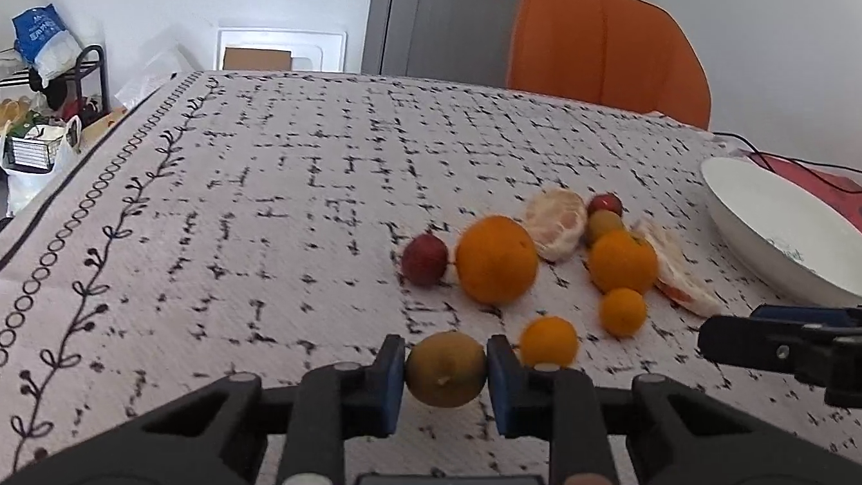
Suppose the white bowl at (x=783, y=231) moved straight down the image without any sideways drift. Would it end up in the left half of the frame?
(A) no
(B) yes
A

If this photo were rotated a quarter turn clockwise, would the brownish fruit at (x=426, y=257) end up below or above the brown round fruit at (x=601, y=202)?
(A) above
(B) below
A

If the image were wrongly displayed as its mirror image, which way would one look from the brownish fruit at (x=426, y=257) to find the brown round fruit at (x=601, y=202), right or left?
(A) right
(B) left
B

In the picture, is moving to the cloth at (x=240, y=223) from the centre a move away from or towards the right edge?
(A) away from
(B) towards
A

